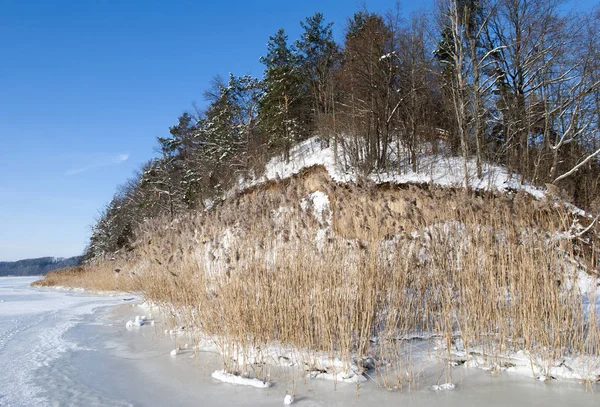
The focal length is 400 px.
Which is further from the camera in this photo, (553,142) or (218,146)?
(218,146)

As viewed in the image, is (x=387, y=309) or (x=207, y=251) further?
(x=207, y=251)

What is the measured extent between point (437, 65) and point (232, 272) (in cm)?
1612

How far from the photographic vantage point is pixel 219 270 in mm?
5078

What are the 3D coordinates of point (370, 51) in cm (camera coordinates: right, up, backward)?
(293, 632, -1645)

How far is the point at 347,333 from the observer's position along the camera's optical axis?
12.2 feet

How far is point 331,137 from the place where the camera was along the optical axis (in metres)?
18.2

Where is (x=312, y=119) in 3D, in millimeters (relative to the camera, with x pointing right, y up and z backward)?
(776, 5212, -24562)

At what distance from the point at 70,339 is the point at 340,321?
410cm

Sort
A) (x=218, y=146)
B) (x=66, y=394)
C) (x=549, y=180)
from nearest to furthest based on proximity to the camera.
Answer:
(x=66, y=394) → (x=549, y=180) → (x=218, y=146)

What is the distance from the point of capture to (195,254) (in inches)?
221

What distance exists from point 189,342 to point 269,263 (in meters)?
1.75

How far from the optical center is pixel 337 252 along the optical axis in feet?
14.5

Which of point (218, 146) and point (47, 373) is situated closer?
point (47, 373)

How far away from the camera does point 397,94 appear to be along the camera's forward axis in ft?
55.4

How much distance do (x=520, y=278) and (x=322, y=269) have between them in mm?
2030

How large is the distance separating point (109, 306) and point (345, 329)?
7.92 metres

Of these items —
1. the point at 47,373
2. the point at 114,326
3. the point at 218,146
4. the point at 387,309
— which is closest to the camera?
the point at 47,373

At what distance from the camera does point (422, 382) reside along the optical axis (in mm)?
3500

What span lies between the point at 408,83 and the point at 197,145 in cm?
1953

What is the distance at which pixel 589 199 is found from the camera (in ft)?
42.7

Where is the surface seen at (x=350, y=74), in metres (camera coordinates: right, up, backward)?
(2.27, 5.81, -17.83)

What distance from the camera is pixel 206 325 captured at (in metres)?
4.86
